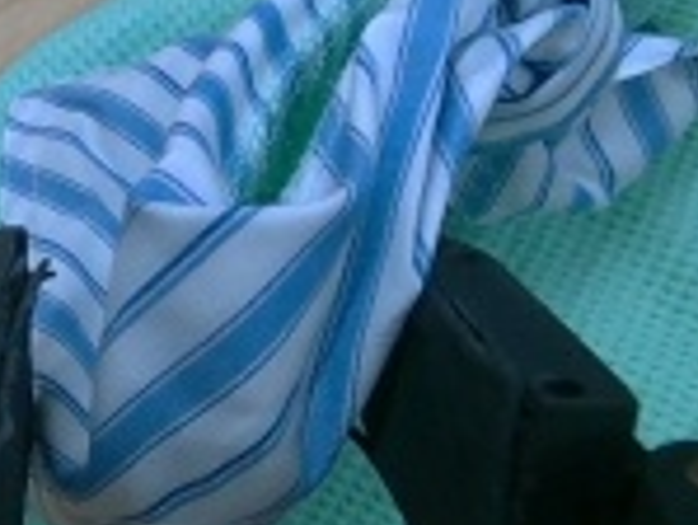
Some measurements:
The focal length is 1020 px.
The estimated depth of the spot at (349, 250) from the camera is 9 centimetres.
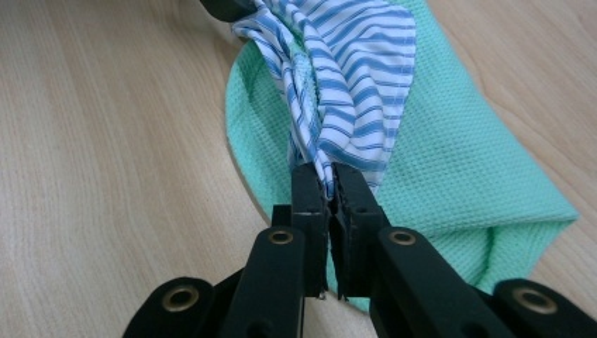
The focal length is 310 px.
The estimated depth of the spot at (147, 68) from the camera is 16 centimetres.
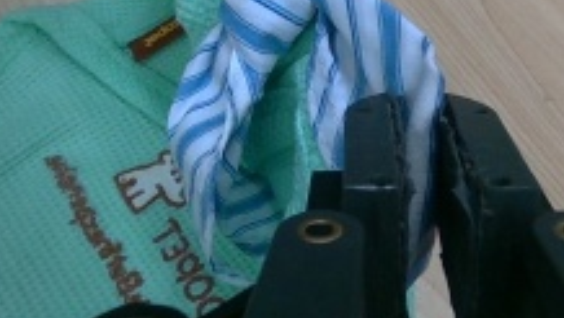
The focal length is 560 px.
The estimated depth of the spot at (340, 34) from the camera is 9 centimetres.
